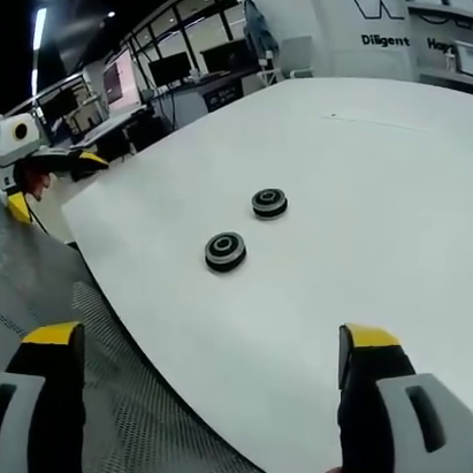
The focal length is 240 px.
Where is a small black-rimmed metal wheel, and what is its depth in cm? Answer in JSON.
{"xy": [224, 252], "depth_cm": 23.9}
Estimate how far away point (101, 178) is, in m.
0.650
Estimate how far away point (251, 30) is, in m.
1.904
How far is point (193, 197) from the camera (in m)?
0.386
